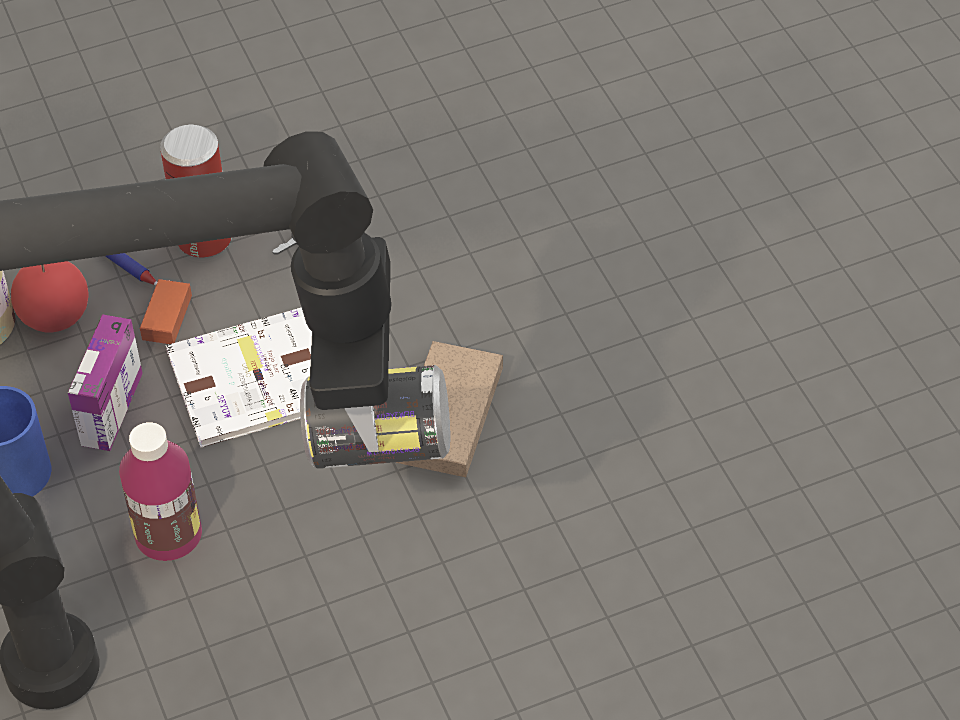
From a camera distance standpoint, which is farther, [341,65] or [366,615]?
[341,65]

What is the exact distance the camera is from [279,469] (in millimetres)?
1930

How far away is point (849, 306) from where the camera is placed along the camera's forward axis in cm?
204.1

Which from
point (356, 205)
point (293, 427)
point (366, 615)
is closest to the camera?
point (356, 205)

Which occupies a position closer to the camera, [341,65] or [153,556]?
[153,556]

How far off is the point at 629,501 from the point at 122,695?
0.47 meters

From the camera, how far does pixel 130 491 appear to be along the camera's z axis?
5.909ft

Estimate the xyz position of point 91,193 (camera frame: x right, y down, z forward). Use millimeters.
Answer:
(-257, -110, 1441)

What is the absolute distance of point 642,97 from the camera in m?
2.22

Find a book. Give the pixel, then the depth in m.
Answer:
[243, 376], 1.983 m

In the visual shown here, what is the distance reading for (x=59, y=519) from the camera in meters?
1.90

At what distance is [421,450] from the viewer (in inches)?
67.14

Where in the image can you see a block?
[165, 311]

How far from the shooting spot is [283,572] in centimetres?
186.1

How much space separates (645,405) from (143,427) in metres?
0.46

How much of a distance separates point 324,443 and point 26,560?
0.24 m

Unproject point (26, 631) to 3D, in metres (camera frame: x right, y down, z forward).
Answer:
(-0.356, 0.213, 1.714)

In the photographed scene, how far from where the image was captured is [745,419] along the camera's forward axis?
1.96 meters

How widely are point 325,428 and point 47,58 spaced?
751mm
